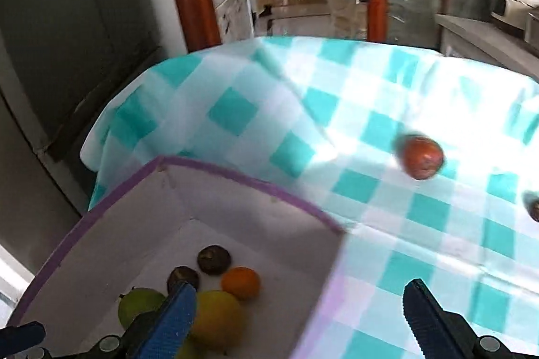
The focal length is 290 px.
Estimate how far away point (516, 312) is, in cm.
26.6
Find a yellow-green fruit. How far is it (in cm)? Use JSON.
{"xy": [219, 325], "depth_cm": 24.7}
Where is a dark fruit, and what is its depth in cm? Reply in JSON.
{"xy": [213, 259], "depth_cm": 33.0}
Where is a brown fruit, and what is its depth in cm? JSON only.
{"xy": [420, 155], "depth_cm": 39.0}
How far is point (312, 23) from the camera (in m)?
3.470
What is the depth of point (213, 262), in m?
0.328
